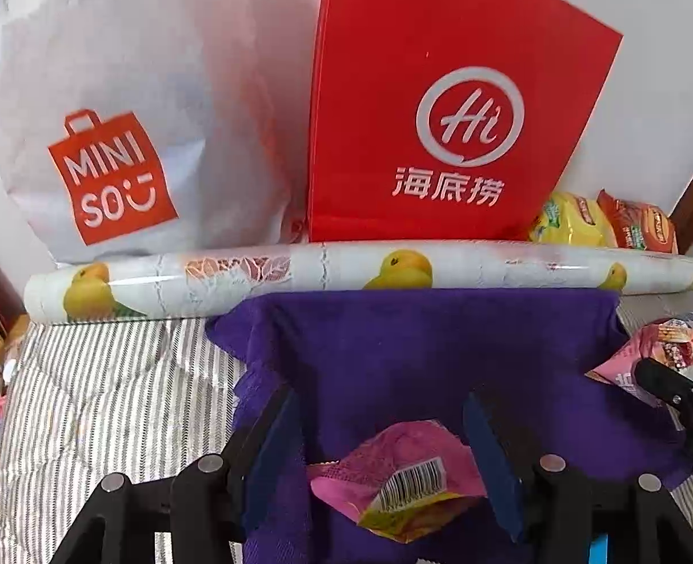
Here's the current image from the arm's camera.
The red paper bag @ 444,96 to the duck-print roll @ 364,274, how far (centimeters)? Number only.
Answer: 14.0
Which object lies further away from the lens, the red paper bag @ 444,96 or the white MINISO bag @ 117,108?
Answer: red paper bag
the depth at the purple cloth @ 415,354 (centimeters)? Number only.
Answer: 26.0
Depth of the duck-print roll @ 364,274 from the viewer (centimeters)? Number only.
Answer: 25.2
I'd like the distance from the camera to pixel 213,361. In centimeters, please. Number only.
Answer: 24.7
